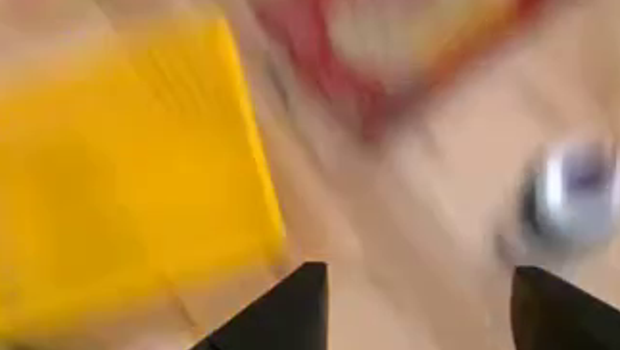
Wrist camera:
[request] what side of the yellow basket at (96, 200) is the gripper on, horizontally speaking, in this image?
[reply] Right
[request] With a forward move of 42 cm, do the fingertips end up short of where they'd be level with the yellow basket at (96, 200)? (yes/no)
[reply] No
